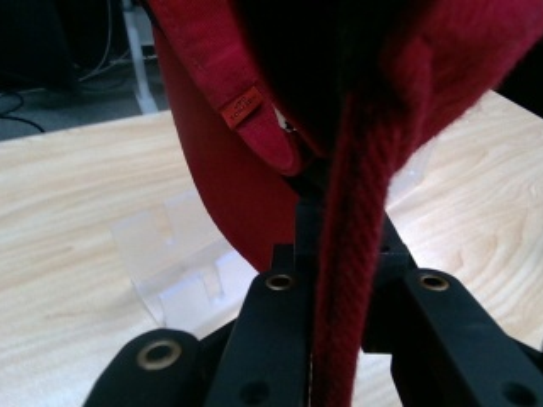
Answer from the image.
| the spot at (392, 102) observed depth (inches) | 2 |
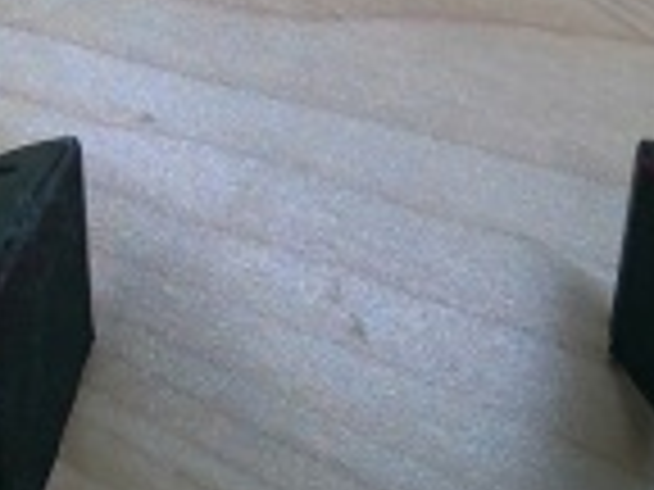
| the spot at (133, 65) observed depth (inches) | 5 |
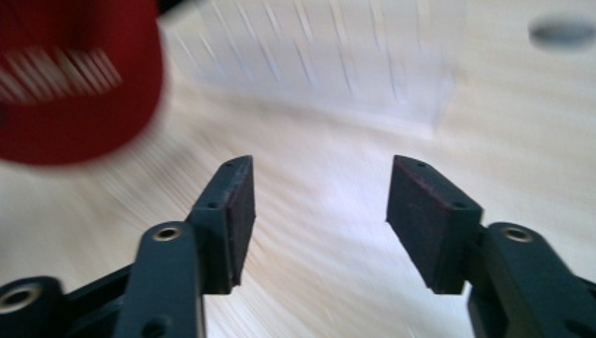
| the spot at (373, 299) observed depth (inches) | 7 |
